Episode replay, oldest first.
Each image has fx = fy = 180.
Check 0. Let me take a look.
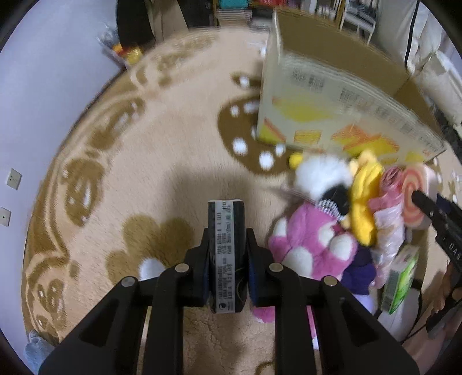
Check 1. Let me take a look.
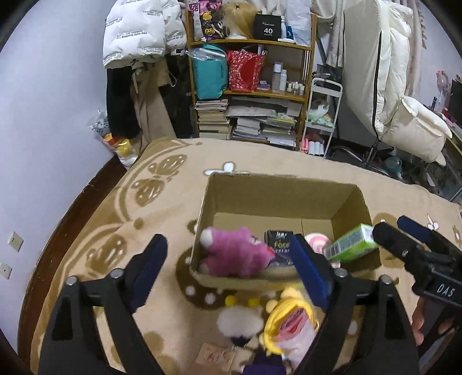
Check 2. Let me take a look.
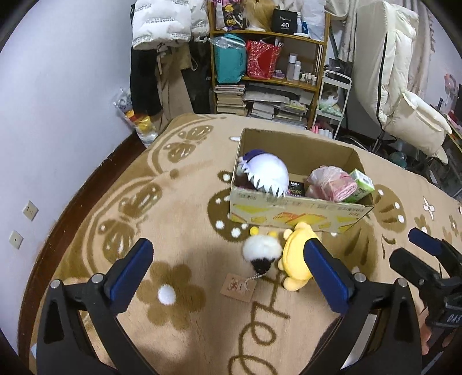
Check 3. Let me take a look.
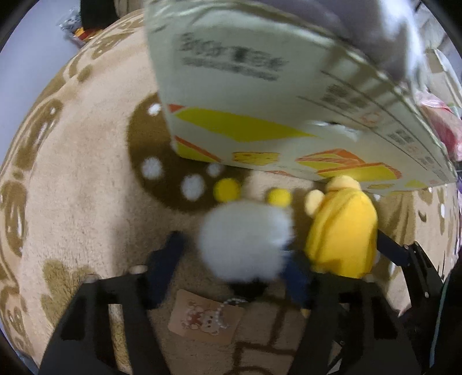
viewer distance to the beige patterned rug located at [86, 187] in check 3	10.9 centimetres
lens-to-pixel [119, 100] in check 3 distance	12.5 centimetres
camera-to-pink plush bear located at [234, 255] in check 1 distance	20.4 centimetres
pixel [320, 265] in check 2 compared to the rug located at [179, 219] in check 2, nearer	pixel [320, 265] in check 2
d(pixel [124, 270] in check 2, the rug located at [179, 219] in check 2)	26.6 centimetres
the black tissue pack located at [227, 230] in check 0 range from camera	8.3 centimetres
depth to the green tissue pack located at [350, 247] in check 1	17.1 centimetres
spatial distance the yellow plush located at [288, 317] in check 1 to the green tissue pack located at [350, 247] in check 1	11.3 centimetres
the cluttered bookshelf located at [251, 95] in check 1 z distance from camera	96.8 centimetres
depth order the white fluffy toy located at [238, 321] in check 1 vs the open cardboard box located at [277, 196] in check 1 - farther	the open cardboard box
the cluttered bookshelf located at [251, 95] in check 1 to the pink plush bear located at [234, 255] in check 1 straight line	100.5 centimetres
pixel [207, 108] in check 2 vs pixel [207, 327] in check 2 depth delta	98.2 centimetres
